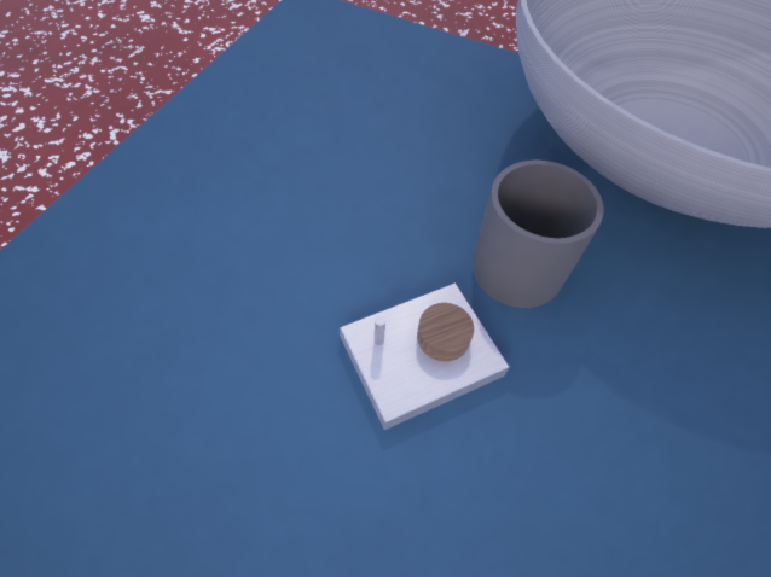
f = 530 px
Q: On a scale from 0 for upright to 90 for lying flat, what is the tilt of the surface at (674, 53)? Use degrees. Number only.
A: 54
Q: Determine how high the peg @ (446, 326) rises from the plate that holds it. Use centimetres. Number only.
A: 1.1
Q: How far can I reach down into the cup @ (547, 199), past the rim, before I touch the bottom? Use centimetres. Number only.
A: 5.5
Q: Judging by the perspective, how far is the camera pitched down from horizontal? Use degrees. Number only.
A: 57
